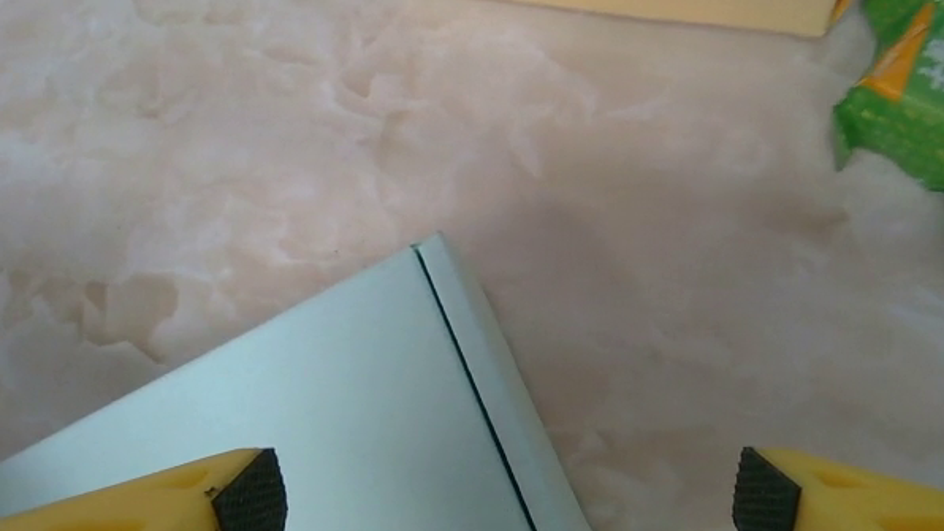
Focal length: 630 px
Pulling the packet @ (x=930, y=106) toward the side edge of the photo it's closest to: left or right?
Right.
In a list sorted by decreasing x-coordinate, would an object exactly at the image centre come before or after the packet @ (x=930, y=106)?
After.
